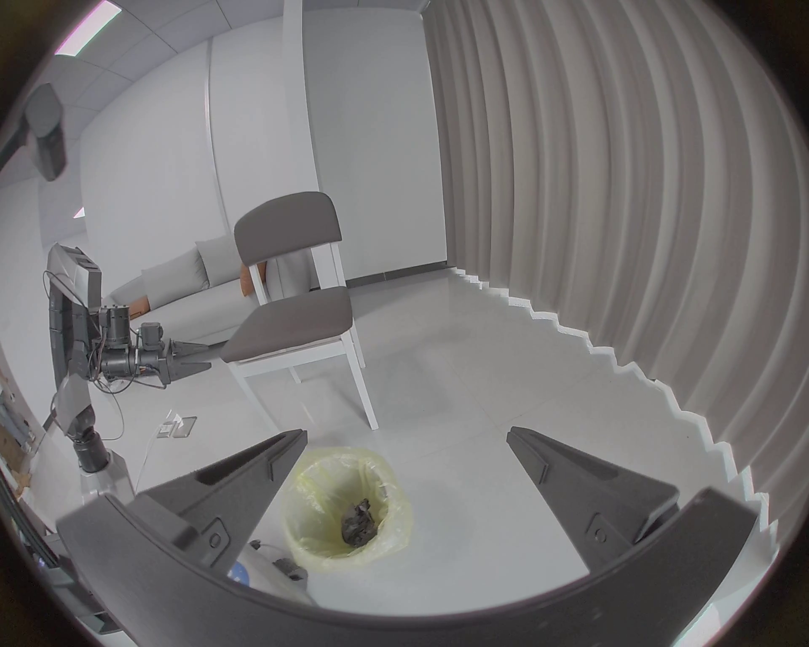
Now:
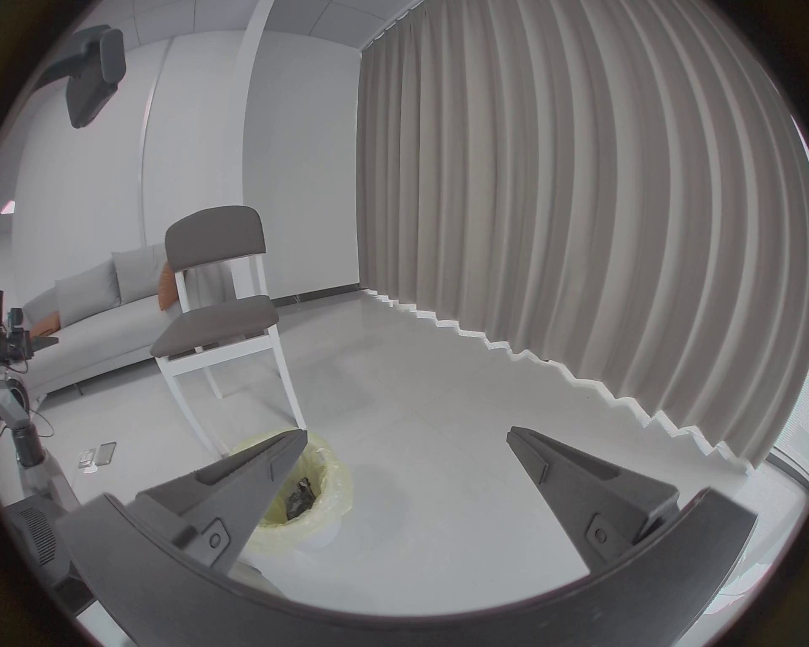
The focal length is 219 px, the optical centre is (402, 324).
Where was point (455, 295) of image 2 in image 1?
[557, 283]
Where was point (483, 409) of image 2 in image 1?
[574, 433]
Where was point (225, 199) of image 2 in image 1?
[299, 183]
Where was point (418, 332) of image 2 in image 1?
[510, 324]
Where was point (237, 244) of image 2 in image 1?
[310, 235]
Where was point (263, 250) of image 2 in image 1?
[339, 238]
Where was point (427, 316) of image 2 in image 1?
[521, 304]
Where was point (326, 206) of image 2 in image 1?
[408, 181]
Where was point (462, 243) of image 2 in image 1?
[567, 222]
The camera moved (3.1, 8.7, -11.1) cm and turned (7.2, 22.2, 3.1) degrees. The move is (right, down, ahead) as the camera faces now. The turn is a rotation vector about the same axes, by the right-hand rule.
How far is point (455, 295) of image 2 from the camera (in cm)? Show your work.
In image 1: (557, 283)
Lens distortion: too large to triangulate
Estimated depth ≈ 146.3 cm
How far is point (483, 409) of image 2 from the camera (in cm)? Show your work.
In image 1: (574, 433)
Lens distortion: too large to triangulate
Estimated depth ≈ 82.3 cm
